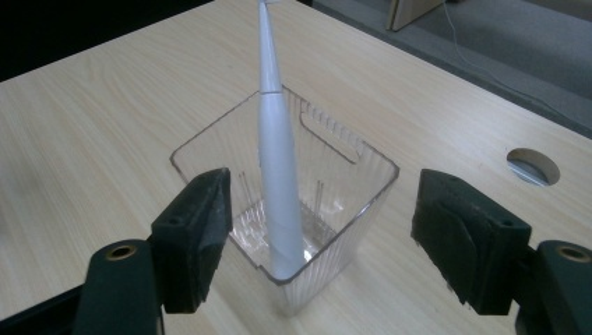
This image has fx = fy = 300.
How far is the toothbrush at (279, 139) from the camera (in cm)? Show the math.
Real size: about 2.2 cm
Edge pixels: (258, 141), (292, 138)
Apparent size = sqrt((292 - 258)^2 + (141 - 138)^2) = 34 px
Distance = focal length * real size / apparent size = 300 * 2.2 / 34 = 19.4 cm
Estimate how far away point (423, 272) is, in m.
0.247
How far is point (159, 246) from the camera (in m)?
0.066
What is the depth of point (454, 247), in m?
0.079
